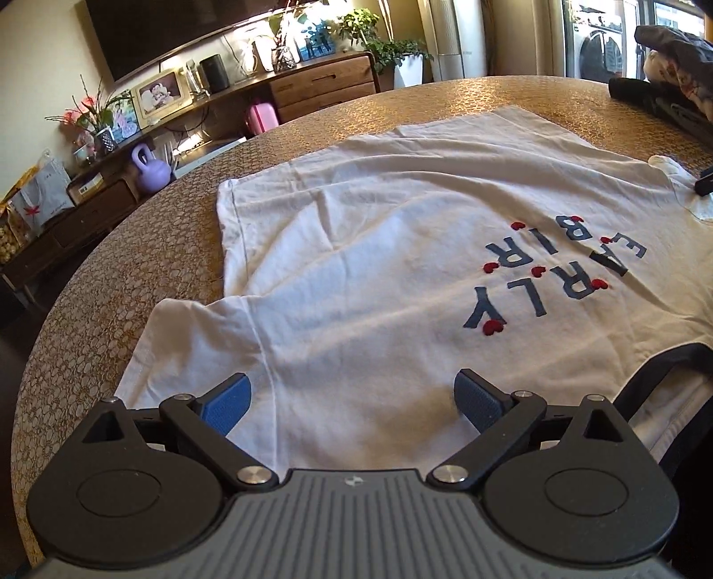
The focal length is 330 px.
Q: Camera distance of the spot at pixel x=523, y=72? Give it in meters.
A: 1.298 meters from the camera.
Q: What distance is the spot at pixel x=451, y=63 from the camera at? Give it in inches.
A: Estimated at 53.8 inches.
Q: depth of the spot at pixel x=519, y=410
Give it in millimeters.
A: I'd estimate 84 millimeters.
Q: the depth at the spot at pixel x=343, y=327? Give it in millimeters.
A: Somewhere near 182 millimeters.
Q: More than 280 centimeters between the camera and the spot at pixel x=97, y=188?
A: no
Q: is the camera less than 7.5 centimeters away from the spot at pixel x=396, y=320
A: no
